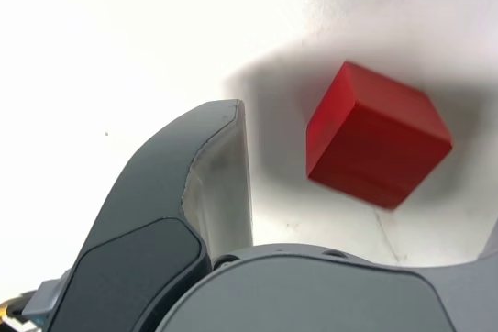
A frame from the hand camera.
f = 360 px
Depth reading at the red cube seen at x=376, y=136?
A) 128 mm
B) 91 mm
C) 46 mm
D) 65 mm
A)

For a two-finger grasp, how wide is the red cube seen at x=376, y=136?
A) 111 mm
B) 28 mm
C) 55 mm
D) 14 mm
C)

